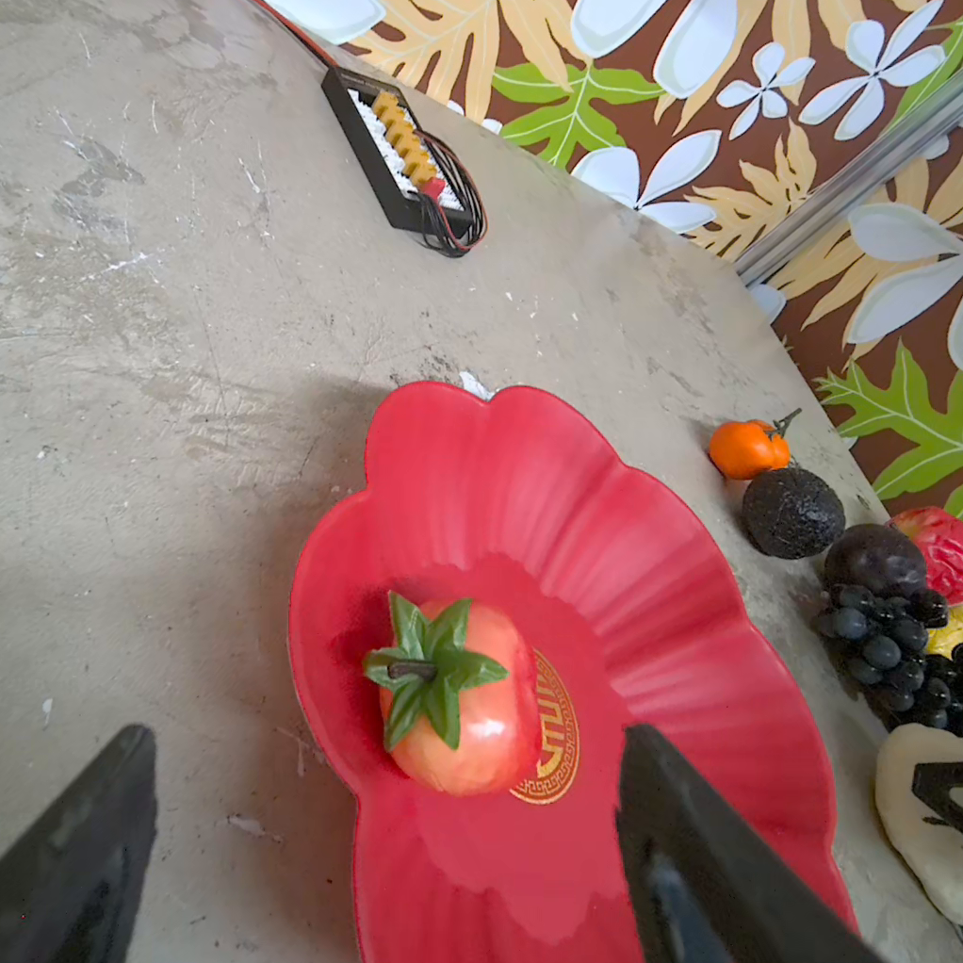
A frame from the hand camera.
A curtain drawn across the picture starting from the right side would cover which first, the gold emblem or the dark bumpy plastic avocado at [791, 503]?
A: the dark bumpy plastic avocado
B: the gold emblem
A
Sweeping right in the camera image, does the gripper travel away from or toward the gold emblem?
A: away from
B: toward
B
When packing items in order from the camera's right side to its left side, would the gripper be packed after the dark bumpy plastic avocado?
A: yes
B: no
A
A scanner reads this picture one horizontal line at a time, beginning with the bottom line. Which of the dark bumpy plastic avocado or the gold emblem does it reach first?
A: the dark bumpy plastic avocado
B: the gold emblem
B
